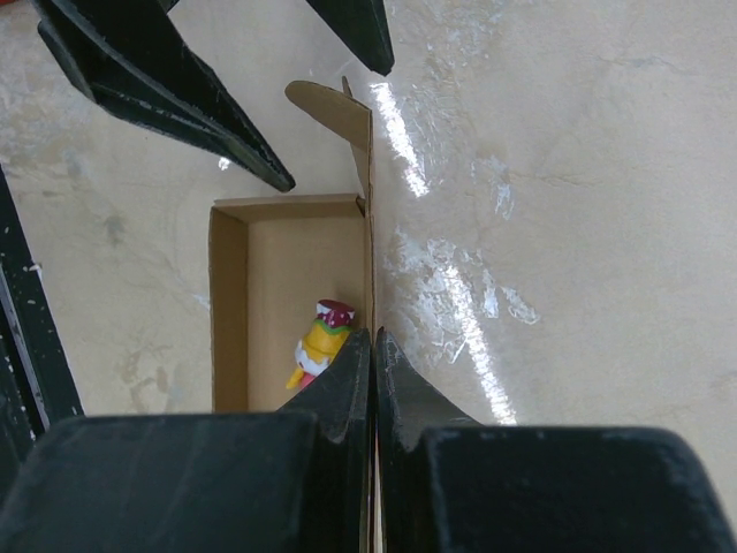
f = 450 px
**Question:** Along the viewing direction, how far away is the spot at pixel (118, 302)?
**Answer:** Roughly 0.336 m.

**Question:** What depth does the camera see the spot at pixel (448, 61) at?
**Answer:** Roughly 0.321 m.

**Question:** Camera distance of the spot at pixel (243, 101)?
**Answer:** Roughly 0.333 m.

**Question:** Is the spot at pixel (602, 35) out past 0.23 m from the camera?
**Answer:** Yes.

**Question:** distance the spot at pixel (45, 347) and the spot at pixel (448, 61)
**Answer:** Roughly 0.367 m.

